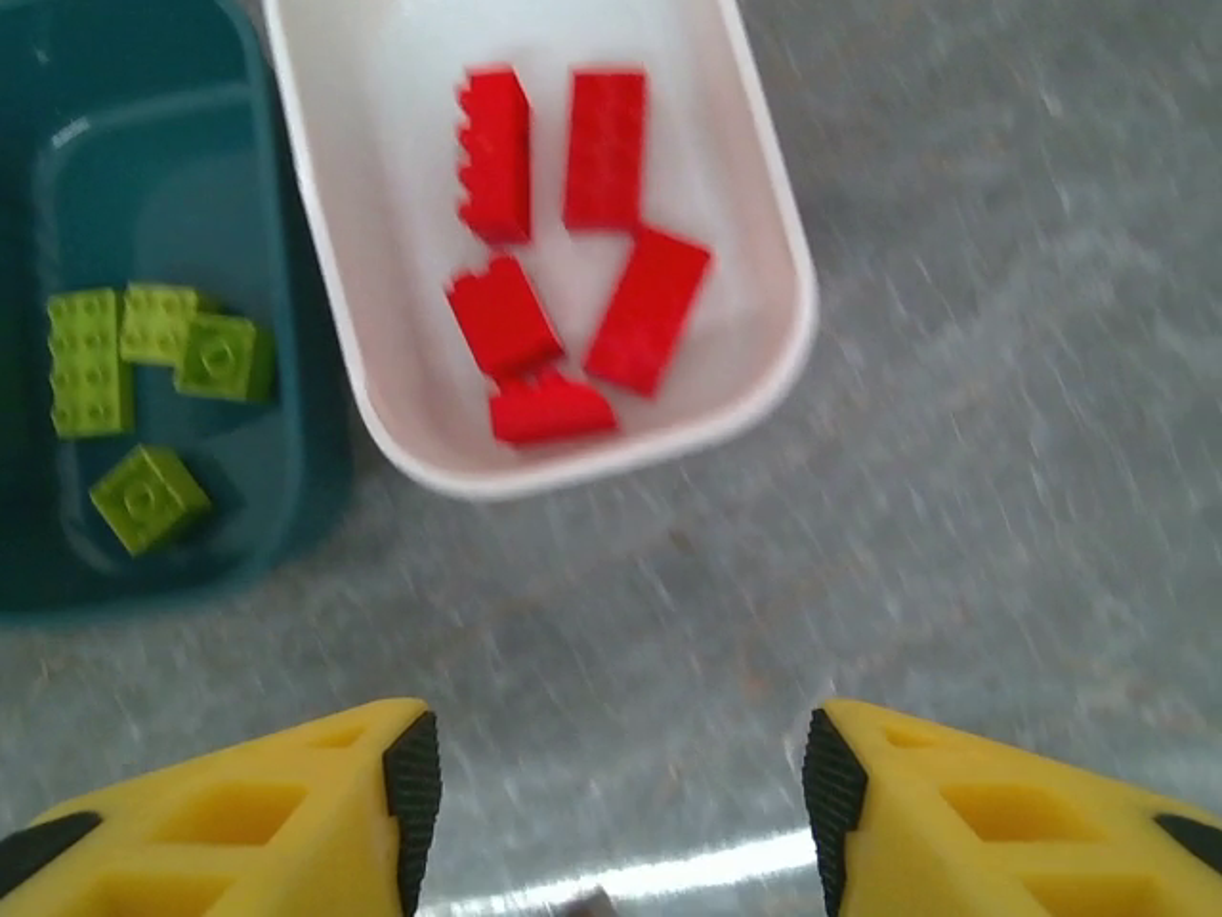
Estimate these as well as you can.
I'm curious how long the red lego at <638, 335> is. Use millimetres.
63mm
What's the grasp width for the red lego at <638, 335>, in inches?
1.2in
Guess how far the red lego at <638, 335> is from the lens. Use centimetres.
29.5cm
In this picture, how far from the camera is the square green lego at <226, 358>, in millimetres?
315mm
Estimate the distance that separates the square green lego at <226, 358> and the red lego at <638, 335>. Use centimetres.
17.6cm
